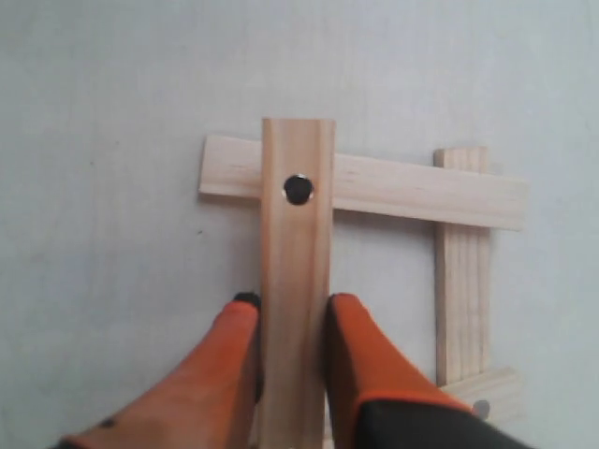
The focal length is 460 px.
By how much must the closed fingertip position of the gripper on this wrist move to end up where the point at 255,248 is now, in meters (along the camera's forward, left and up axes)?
(0.028, 0.013, 0.018)

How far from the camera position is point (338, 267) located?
15.7 cm

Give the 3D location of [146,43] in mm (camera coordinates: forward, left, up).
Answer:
(133, 43, 46)

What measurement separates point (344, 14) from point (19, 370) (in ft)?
0.47

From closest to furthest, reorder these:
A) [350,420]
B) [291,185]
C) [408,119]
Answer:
[350,420], [291,185], [408,119]

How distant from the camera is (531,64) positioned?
0.577ft

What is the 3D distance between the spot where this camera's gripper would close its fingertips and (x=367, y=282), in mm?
49

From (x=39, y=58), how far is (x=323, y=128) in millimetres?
82

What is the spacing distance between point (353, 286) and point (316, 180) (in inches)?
2.76

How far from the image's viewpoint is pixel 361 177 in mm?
150

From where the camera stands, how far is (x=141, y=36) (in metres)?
0.13

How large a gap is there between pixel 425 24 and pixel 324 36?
38 millimetres

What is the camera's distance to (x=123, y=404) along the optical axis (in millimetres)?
140

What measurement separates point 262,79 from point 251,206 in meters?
0.04

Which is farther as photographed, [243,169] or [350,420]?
[243,169]

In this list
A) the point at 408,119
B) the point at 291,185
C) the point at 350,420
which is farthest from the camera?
the point at 408,119

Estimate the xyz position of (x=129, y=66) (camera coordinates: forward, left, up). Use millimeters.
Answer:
(132, 48, 39)

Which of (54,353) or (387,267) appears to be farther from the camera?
(387,267)

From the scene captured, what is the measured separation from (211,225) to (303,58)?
61 mm

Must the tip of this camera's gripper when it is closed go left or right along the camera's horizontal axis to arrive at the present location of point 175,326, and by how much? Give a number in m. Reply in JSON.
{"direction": "left", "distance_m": 0.037}

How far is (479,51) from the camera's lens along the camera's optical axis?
0.552ft

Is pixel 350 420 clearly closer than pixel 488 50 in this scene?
Yes

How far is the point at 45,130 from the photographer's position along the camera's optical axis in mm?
127

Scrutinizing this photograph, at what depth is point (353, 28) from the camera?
15.2 centimetres

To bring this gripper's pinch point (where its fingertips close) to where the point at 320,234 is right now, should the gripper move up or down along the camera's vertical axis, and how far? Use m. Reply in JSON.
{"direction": "up", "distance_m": 0.025}

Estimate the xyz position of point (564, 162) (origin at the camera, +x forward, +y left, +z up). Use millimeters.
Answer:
(185, -106, 17)

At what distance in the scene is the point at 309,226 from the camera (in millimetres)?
101
